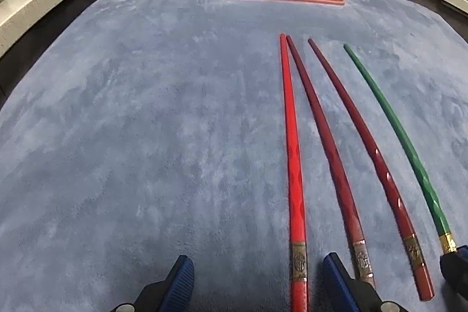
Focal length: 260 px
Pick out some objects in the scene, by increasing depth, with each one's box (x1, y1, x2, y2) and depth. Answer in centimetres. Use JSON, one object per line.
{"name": "red chopstick", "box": [308, 38, 435, 301], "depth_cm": 12.0}
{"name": "red chopstick", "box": [286, 35, 374, 287], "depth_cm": 13.3}

